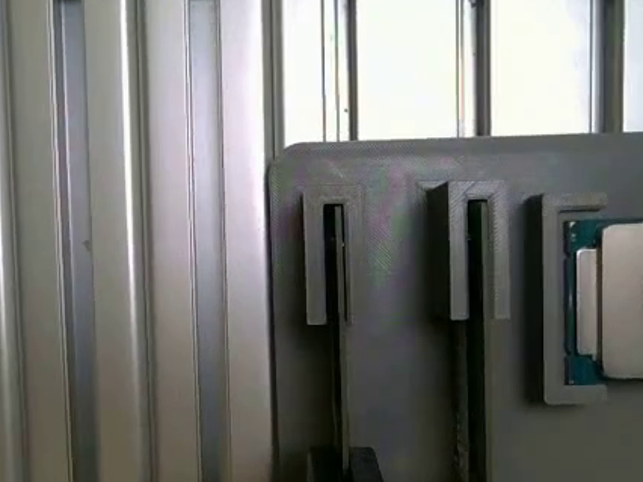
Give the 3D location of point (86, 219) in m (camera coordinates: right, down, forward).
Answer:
(-0.071, -0.006, 0.178)

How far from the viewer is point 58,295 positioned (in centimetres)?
17.6

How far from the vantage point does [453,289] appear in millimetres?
151

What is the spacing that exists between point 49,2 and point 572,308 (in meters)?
0.175

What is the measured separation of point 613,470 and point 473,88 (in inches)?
4.73

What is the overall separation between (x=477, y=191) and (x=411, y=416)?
2.63 inches

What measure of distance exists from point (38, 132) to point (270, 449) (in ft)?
0.389

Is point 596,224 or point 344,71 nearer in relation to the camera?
point 596,224

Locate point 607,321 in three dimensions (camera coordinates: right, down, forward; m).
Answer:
(0.076, 0.021, 0.159)

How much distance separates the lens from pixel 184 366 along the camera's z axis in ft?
0.579

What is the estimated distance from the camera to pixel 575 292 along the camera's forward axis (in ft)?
0.530

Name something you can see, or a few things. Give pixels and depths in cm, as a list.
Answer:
- ram (335, 322): 15.6 cm
- grey holder (400, 228): 17.2 cm

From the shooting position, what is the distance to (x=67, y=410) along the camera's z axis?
17.4 cm

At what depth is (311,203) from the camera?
15.7 centimetres

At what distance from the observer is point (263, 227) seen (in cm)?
17.8

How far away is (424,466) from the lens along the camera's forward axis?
0.556 feet
